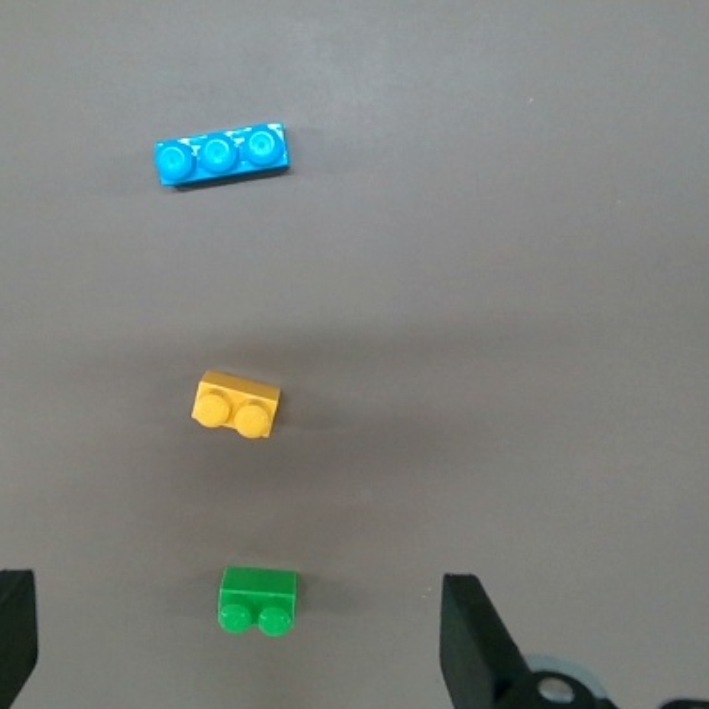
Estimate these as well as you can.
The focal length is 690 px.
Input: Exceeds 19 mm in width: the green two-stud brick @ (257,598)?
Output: Yes
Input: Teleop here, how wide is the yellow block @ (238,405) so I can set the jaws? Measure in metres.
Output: 0.042
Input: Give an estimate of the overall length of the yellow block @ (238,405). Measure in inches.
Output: 2.5
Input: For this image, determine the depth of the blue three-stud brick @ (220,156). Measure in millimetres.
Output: 483
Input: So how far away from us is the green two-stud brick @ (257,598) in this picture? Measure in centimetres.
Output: 56.3
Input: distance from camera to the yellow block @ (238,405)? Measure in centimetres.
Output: 52.6
